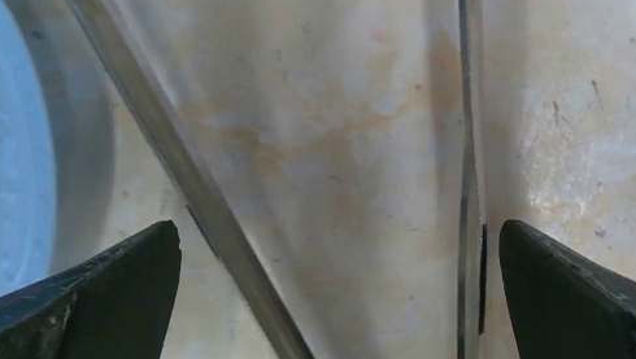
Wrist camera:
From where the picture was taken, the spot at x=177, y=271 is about 14.9 centimetres away.
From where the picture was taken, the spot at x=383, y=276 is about 15.7 centimetres away.
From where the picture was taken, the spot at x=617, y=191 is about 14.5 centimetres away.
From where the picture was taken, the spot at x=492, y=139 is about 14.8 centimetres away.
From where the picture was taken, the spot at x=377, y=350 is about 16.1 centimetres away.
